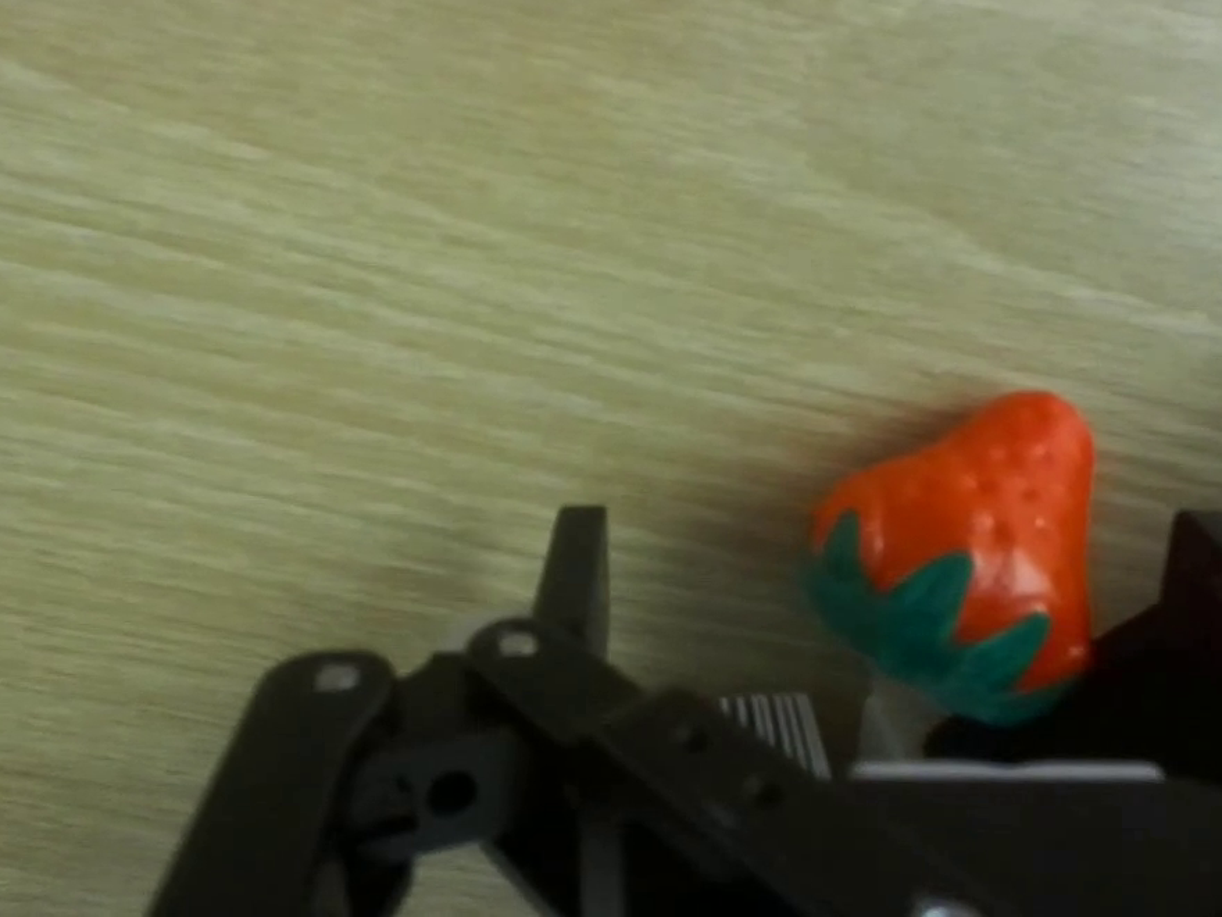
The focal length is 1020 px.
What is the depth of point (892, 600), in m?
0.145
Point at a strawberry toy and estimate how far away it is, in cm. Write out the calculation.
Location: (950, 532)
Edges: (945, 708), (951, 433)
Size in the image = √((951 − 945)² + (708 − 433)²) = 275 px
Physical size ≈ 4.1 cm
Distance from the camera = focal length × physical size / size in the image = 1020 × 4.1 / 275 = 15.2 cm
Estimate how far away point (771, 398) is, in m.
0.170
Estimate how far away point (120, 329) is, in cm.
16.3
